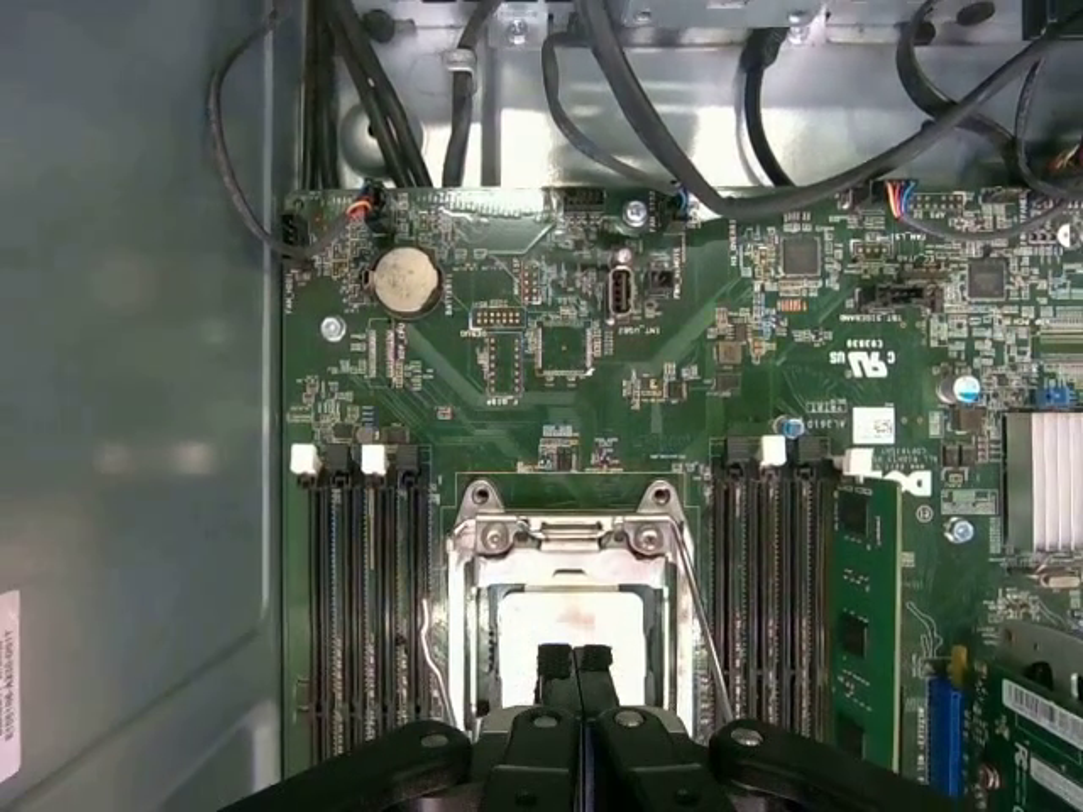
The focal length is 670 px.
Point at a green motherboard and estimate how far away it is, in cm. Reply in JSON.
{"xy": [840, 384], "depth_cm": 20.8}
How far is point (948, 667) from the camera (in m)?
0.20
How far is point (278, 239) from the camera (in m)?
0.19
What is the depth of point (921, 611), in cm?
20.7
